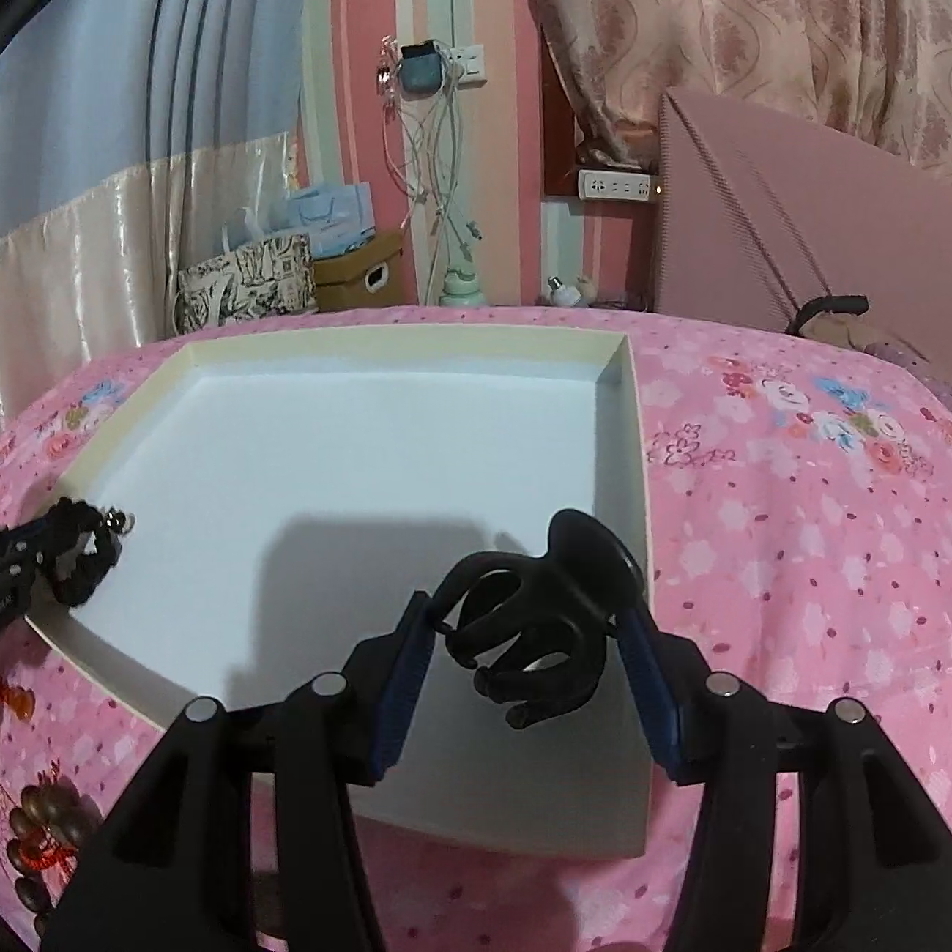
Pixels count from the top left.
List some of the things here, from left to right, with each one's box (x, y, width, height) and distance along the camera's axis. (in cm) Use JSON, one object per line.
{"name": "white shallow box", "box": [31, 325, 619, 533], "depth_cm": 20.2}
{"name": "black and white bag", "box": [174, 215, 142, 119], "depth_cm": 56.3}
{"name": "brown cardboard box", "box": [313, 231, 93, 80], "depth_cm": 79.5}
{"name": "green bottle", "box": [439, 268, 49, 39], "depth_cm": 91.0}
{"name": "white power strip", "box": [578, 169, 80, 33], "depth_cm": 75.4}

